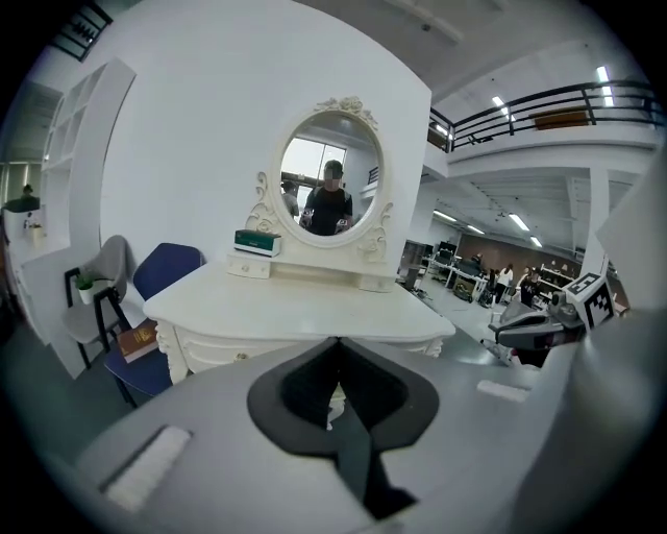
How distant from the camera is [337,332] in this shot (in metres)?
0.380

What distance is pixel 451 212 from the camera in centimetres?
419.5

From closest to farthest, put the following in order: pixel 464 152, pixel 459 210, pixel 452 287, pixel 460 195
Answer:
pixel 464 152, pixel 460 195, pixel 459 210, pixel 452 287

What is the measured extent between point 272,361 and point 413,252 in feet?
14.906

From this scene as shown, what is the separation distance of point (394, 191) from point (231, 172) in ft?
2.415

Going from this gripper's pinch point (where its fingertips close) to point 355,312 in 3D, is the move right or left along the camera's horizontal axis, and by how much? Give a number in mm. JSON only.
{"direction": "right", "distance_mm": 53}

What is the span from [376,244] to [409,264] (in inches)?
147.38

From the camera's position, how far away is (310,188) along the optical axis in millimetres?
631

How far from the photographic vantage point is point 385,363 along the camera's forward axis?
0.214 ft

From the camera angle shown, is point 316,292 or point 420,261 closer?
point 316,292

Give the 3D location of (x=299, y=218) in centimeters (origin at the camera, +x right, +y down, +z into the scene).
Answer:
(-16.0, -20.1, 64.9)

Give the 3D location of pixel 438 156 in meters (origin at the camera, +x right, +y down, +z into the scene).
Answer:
(1.826, -1.956, 2.215)

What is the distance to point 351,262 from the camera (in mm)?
730

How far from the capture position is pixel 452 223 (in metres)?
4.598

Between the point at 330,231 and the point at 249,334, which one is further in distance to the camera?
the point at 330,231

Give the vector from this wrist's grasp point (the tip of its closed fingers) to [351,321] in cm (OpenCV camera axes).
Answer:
(3.5, 11.0, 32.7)

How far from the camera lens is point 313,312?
441 mm

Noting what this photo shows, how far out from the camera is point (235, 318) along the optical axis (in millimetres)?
329

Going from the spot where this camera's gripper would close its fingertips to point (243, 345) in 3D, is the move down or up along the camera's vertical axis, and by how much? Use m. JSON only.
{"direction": "down", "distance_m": 0.132}

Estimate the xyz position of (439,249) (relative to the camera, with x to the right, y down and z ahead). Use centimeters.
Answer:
(353.3, -53.5, 486.5)

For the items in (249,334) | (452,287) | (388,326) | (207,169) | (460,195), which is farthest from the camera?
(452,287)

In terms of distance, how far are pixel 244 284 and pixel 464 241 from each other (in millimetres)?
6768

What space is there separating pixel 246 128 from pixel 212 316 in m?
0.716

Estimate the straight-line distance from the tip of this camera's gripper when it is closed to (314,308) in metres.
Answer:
0.370

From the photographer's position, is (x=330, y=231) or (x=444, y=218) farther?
(x=444, y=218)

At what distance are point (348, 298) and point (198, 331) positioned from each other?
0.458 metres

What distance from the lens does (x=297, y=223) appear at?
0.645 meters
